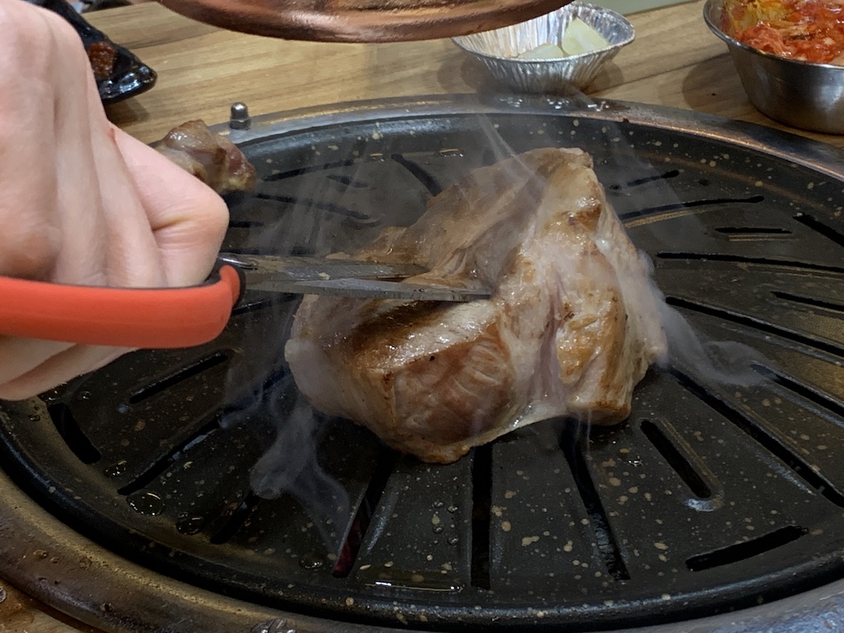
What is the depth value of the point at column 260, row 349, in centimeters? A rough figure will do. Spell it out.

Forty-nine centimetres.

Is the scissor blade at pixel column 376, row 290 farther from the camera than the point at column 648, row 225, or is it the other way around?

The point at column 648, row 225.

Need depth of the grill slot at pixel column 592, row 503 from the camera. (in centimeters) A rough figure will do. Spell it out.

Forty-one centimetres.

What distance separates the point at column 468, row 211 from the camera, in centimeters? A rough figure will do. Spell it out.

Forty-eight centimetres.

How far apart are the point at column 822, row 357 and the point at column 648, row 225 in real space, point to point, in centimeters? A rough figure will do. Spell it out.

Twelve centimetres.

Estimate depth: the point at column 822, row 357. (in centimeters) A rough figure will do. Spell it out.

Forty-six centimetres.

